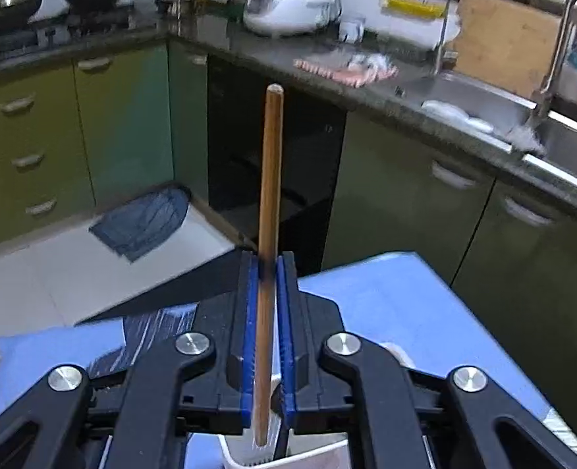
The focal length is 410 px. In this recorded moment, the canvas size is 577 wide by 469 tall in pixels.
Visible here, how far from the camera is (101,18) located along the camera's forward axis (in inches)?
52.02

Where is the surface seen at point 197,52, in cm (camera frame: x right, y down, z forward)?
(-31.8, -63.0, 128.7)

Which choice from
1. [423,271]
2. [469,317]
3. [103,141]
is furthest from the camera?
[103,141]

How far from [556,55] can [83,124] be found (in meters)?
1.600

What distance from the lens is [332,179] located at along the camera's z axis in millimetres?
1091

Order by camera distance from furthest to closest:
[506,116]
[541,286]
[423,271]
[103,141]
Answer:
[103,141] > [506,116] > [541,286] > [423,271]

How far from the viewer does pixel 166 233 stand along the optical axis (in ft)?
5.441

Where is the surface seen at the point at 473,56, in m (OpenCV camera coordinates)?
(0.595, -0.533, 1.094)

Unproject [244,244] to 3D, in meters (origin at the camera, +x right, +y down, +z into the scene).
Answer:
(-0.172, 0.039, 1.603)

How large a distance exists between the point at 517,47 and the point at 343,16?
0.672 metres

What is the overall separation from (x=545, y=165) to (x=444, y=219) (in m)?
0.263

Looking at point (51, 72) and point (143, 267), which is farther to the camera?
point (143, 267)

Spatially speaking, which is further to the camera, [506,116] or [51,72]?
[51,72]

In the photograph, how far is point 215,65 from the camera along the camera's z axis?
1.247m

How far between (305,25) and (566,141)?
0.959m

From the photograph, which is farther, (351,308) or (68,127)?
(68,127)

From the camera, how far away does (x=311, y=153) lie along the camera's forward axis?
110.9cm

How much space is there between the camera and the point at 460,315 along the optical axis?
0.525 metres

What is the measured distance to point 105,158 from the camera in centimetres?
151.3

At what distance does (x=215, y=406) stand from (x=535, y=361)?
3.332 feet

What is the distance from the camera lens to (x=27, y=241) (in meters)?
1.461

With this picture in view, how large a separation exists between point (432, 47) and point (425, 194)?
0.668m

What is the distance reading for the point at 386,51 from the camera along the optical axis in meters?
1.279
